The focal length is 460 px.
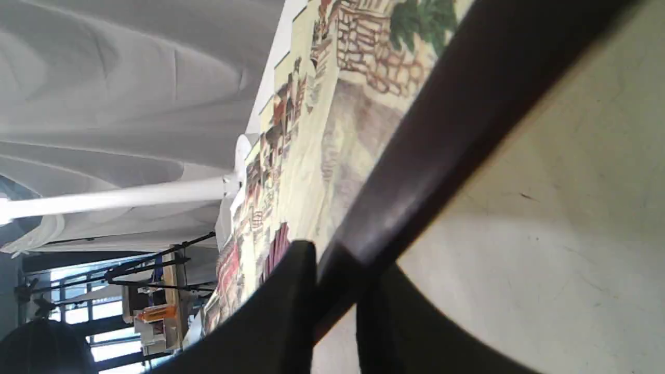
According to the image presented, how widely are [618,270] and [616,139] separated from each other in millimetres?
50

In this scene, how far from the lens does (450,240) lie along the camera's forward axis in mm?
269

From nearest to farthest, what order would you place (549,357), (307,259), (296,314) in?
(296,314) → (307,259) → (549,357)

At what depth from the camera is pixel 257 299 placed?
8.5 cm

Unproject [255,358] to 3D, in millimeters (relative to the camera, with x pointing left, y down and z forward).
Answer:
(11, 25, 64)

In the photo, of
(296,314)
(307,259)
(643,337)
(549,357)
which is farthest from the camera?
(549,357)

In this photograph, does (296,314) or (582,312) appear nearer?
(296,314)

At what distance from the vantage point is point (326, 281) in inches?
4.08

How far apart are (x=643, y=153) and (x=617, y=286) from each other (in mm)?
52

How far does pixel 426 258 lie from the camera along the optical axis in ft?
0.956

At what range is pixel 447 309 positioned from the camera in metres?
0.276

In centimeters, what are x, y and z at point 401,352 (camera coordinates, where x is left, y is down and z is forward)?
(-0.9, 2.5, 6.6)

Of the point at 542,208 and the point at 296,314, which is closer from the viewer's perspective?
the point at 296,314

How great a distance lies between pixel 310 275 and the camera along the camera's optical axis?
0.099m

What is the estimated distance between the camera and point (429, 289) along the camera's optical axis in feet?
0.954

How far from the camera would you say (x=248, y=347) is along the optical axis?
67 mm

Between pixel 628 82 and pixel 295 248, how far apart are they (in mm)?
141

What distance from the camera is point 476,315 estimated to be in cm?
25.2

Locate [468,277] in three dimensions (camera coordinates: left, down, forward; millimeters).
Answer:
(-73, 57, 257)

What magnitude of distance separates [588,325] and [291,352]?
168 millimetres

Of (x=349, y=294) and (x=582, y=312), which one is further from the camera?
(x=582, y=312)

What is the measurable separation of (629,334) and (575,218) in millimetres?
47

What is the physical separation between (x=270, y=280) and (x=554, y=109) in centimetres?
15.9
